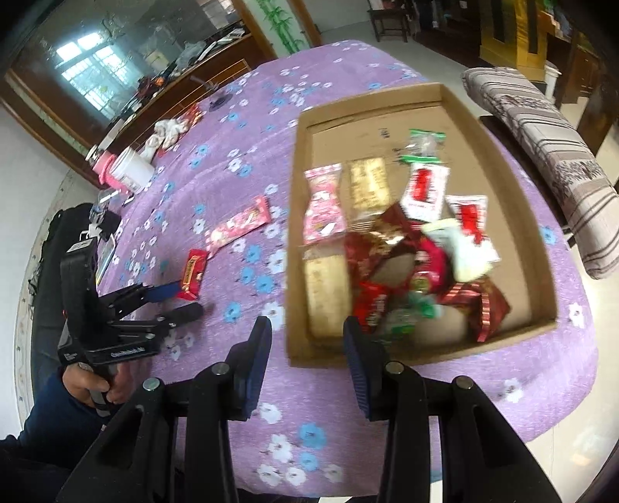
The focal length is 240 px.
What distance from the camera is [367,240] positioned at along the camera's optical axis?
181 mm

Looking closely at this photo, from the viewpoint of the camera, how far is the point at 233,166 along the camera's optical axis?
345 millimetres

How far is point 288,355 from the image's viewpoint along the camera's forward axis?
0.538ft

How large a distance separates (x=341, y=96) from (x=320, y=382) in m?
0.411

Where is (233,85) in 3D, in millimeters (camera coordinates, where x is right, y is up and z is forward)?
(-222, 520, 544)

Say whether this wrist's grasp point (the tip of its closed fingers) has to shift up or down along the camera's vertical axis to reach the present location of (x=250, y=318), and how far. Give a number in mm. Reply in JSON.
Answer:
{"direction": "down", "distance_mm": 22}

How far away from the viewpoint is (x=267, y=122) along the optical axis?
0.378 metres

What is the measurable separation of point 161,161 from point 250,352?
0.634 metres

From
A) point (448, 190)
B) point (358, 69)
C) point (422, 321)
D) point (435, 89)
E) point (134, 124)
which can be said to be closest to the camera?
point (422, 321)

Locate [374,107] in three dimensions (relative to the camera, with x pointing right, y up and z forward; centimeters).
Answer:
(8.9, 20.3, 26.2)

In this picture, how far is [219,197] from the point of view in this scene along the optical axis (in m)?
0.328

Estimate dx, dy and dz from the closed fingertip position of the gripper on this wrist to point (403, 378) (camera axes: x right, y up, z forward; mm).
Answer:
(32, -5, -59)

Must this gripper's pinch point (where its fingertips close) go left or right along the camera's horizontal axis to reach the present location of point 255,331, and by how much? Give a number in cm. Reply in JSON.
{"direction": "left", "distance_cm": 2.5}

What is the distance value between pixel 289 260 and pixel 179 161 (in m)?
0.422

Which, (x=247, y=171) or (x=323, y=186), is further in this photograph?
(x=247, y=171)

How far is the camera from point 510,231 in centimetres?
15.6

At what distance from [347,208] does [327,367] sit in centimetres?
14.3

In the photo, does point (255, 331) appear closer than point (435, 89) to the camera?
Yes

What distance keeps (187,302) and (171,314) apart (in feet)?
0.219

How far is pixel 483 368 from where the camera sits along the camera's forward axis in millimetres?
132

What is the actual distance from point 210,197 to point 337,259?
0.805ft

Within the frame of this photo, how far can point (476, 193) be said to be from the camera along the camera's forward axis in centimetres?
18.1

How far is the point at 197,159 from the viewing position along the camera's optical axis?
1.334ft

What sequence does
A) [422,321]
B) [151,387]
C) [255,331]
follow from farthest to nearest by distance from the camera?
1. [422,321]
2. [255,331]
3. [151,387]

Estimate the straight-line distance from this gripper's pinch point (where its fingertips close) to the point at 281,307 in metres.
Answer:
0.097

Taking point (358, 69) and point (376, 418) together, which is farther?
point (358, 69)

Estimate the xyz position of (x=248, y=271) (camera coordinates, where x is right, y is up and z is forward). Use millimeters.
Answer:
(-64, -13, 254)
